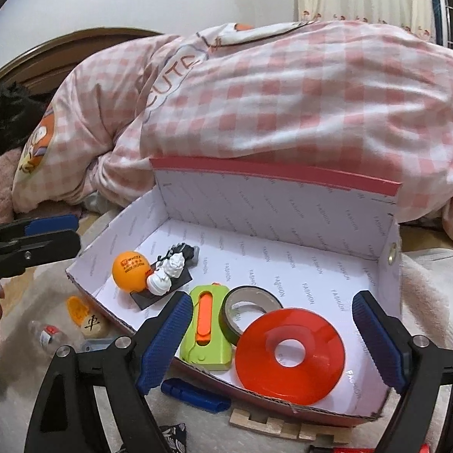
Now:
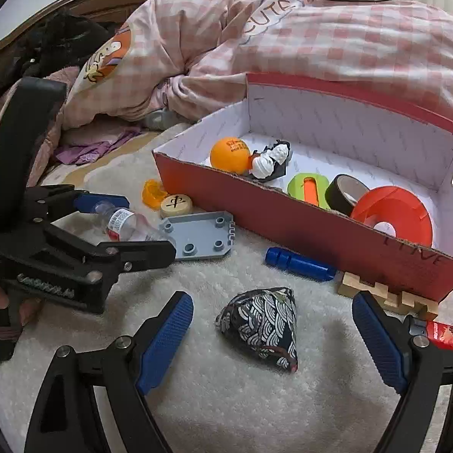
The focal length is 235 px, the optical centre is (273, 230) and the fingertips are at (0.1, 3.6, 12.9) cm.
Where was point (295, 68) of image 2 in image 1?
[190, 148]
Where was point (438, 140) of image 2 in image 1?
[368, 205]
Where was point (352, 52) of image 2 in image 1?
[247, 115]
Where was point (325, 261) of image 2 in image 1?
[219, 393]
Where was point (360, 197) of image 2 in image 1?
[248, 325]
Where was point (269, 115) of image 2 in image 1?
[181, 200]
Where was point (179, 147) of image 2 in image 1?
[91, 261]
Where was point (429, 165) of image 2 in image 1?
[361, 235]
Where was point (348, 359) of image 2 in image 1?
out of view
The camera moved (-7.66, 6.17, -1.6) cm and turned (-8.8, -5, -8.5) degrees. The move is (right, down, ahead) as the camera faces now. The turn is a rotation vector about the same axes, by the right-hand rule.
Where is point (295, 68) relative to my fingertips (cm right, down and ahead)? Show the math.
Match in image 1: (190, 148)
Lens distortion: too large to triangulate
Estimated depth ≈ 22.7 cm
Right of the camera ≈ 2.6 cm
Down from the camera ≈ -18.9 cm
Offset = (right, down, depth) - fingertips = (2.6, -18.9, 22.7) - (0.1, 3.6, 12.9) = (2.5, -22.5, 9.8) cm
If I closed now, would that point be between the fingertips? no
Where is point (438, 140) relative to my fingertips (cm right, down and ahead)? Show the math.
Match in image 1: (368, 205)
Lens distortion: too large to triangulate
Estimated depth ≈ 19.3 cm
Right of the camera ≈ 17.8 cm
Down from the camera ≈ -9.7 cm
Offset = (right, down, depth) - fingertips = (17.8, -9.7, 19.3) - (0.1, 3.6, 12.9) = (17.7, -13.3, 6.4) cm
If I closed now, would that point be between the fingertips? no
